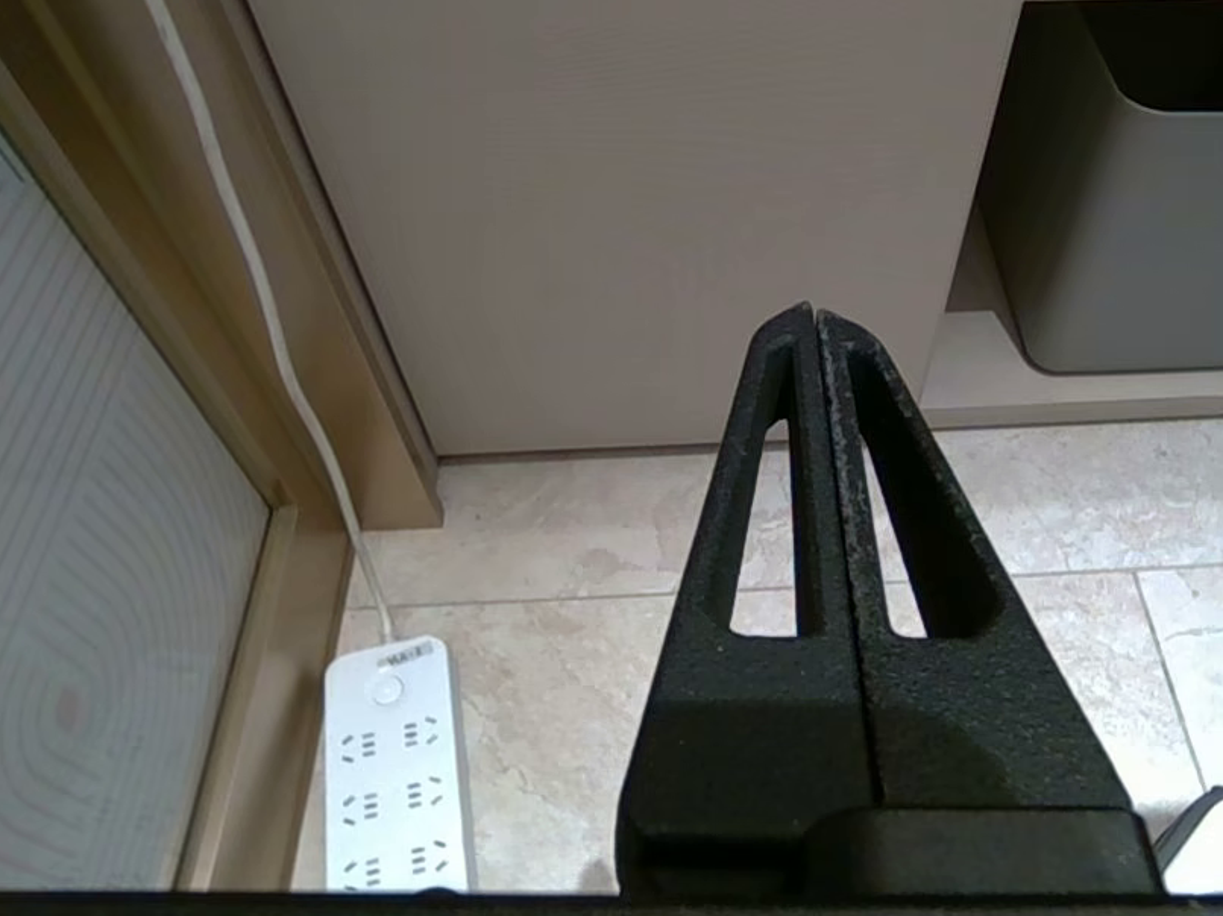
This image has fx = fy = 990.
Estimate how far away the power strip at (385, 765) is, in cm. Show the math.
Real span ≈ 9.7 cm
Opposite edges: (325, 766), (463, 764)
Apparent span = √((463 − 325)² + (766 − 764)²) = 138 px
Distance = focal length × real span / apparent span = 990 × 9.7 / 138 = 69.6 cm
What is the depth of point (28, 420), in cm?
43.9
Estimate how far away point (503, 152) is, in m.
0.57
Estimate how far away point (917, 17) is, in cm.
52.6
